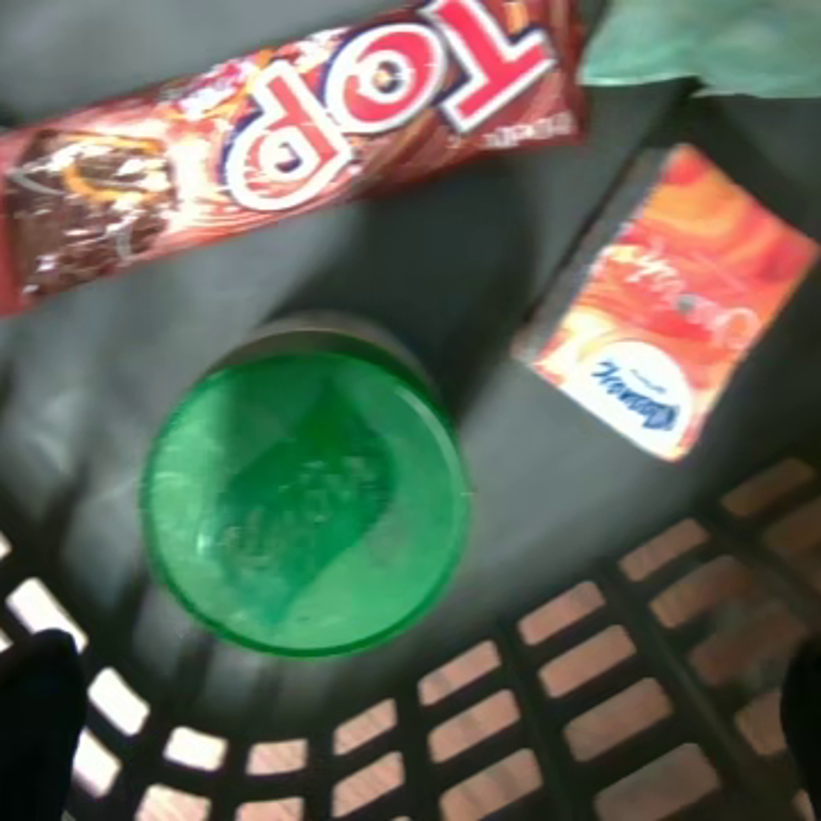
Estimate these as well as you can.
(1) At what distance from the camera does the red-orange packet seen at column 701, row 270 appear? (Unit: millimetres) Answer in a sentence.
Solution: The distance from the camera to the red-orange packet seen at column 701, row 270 is 197 millimetres.
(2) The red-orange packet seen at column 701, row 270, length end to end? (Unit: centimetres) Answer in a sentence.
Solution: The length of the red-orange packet seen at column 701, row 270 is about 7.1 centimetres.
